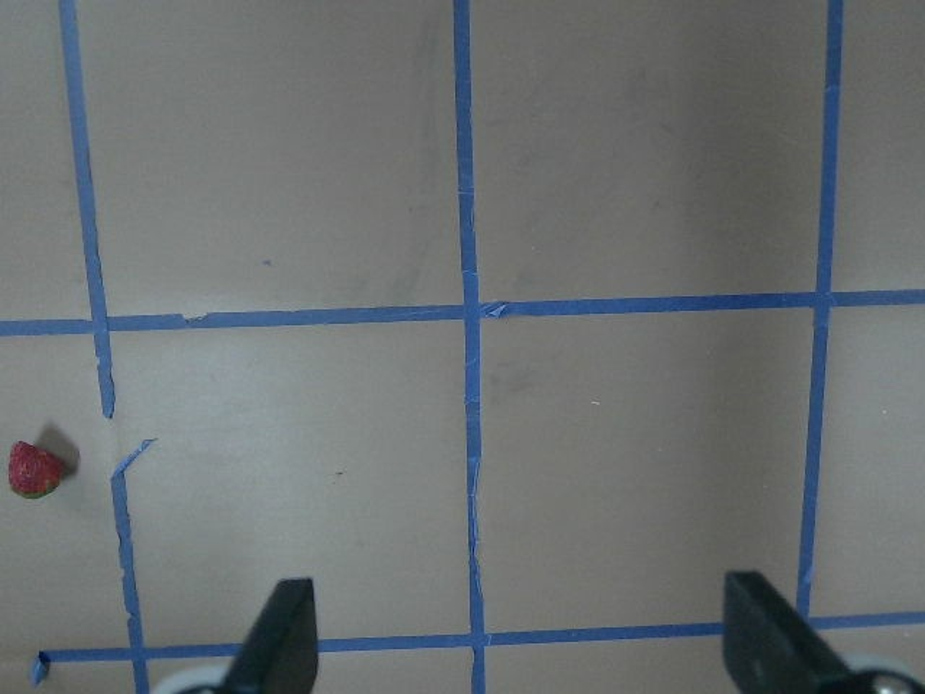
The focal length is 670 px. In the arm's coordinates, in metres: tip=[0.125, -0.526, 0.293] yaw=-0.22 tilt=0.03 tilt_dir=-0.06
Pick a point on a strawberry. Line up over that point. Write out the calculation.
Strawberry: at (36, 470)
Going straight down, the gripper lands at: (472, 392)
Gap right in the picture: about -0.280 m
Gap up in the picture: about -0.037 m
Picture right, in the arm's axes = (cos(yaw), sin(yaw)) = (cos(-0.22), sin(-0.22)) = (0.976, -0.218)
Picture up, in the arm's axes = (-sin(yaw), cos(yaw)) = (0.218, 0.976)
Move = gap right * picture right + gap up * picture up = -0.280 * (0.976, -0.218) + (-0.037) * (0.218, 0.976) = (-0.281, 0.025) m
Goal = tip + move = (0.125, -0.526) + (-0.281, 0.025) = (-0.156, -0.501) m
Distance to move = sqrt((-0.281)^2 + 0.025^2) = 0.282 m
Lined up already (within 0.02 m)? 0.282 >= 0.02, so no
